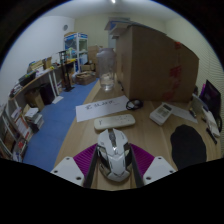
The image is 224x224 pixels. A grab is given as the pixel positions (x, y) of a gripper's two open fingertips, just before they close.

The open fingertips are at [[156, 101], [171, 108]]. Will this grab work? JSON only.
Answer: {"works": false, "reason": "slips"}

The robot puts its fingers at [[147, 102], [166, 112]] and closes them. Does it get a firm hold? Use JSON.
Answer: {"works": false, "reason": "finger_hits_object"}

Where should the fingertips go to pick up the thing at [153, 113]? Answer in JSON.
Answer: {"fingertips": [[154, 108], [170, 119]]}

